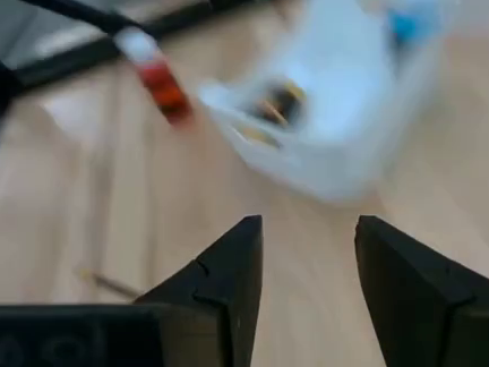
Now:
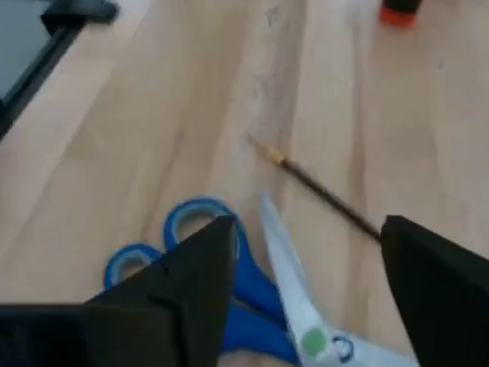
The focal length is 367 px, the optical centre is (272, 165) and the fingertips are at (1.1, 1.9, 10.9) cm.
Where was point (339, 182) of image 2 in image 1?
[137, 270]
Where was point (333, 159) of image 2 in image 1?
[134, 254]
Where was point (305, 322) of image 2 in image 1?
out of view
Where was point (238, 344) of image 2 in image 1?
out of view
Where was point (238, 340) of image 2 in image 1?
out of view
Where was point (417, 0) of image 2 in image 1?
[181, 104]
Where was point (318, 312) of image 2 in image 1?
out of view
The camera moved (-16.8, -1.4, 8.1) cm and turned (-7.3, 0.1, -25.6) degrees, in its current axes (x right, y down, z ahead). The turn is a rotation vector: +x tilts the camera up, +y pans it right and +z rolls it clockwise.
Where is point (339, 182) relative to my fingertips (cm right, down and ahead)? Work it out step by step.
Match in image 1: (137, 270)
Lens distortion: small
Corrected for the turn = (137, 270) rotated by (7.3, -0.1, 25.6) degrees = (117, 156)
Parallax in x = 117 - 339 = -222 px
Pixels from centre = 117 - 272 = -155 px
Depth = (focal length · move right - pixels from centre · move ahead) / parallax = (367 · (-16.8) - (-155) · 8.1) / (-222) = (-6165.6 - (-1255.5)) / (-222) = -4910.1 / (-222) = 22.1 cm
Right of the camera = (x - centre x) · depth / focal length = (339 - 272) · 22.1 / 367 = 4.0 cm
Down from the camera = (y - centre y) · depth / focal length = (182 - 165) · 22.1 / 367 = 1.0 cm
From the fingertips = (right, down, depth) - fingertips = (4.0, 1.0, 22.1) - (1.1, 1.9, 10.9) = (2.9, -0.9, 11.2) cm
Would closing now pinch that exact spot? no
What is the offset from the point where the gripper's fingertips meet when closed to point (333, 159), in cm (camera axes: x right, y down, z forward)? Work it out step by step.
Match in image 1: (134, 254)
Lens distortion: small
Corrected for the turn = (134, 254) rotated by (7.3, -0.1, 25.6) degrees = (120, 140)
Parallax in x = 120 - 333 = -213 px
Pixels from centre = 120 - 272 = -152 px
Depth = (focal length · move right - pixels from centre · move ahead) / parallax = (367 · (-16.8) - (-152) · 8.1) / (-213) = (-6165.6 - (-1231.2)) / (-213) = -4934.4 / (-213) = 23.2 cm
Right of the camera = (x - centre x) · depth / focal length = (333 - 272) · 23.2 / 367 = 3.9 cm
Down from the camera = (y - centre y) · depth / focal length = (159 - 165) · 23.2 / 367 = -0.4 cm
From the fingertips = (right, down, depth) - fingertips = (3.9, -0.4, 23.2) - (1.1, 1.9, 10.9) = (2.8, -2.3, 12.3) cm
Would closing now pinch that exact spot? no
